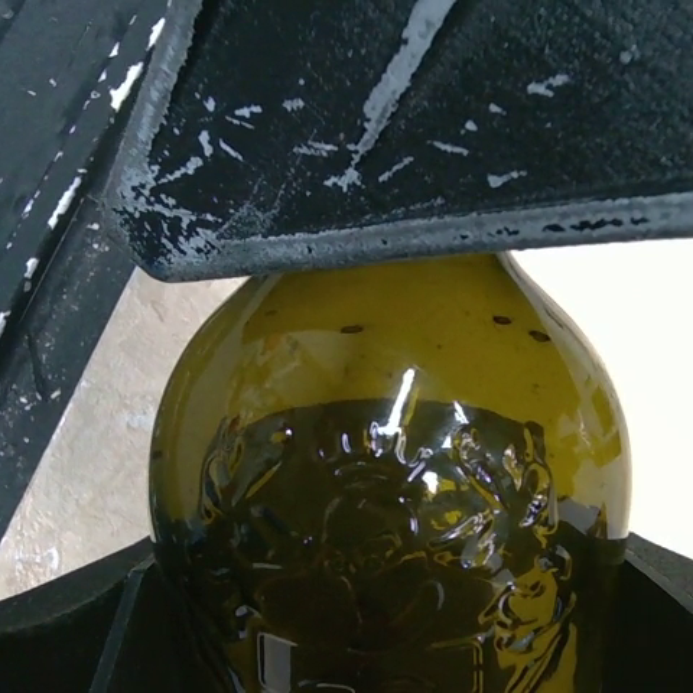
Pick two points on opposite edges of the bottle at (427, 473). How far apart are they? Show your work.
Real span: about 6.9 cm
Edge pixels: (150, 473), (628, 473)
Span in the image = 628 - 150 = 478 px
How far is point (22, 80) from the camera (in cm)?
20.1
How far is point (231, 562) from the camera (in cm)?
7.9
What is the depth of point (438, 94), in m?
0.060
